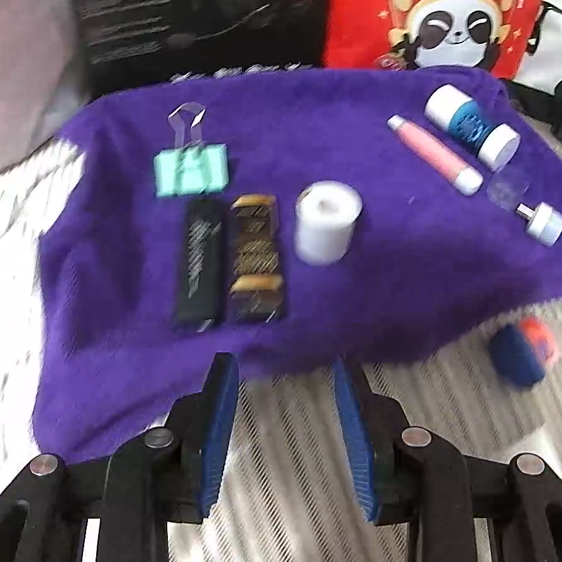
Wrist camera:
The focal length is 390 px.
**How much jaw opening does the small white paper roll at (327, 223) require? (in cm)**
3.0 cm

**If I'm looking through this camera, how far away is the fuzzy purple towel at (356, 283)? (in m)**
0.198 m

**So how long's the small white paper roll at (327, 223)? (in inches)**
1.8 in

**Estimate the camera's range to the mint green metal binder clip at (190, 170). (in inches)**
8.8 in

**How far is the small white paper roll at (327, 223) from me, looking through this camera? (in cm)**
18.3 cm

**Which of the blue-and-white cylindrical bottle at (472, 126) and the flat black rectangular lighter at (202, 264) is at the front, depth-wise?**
The flat black rectangular lighter

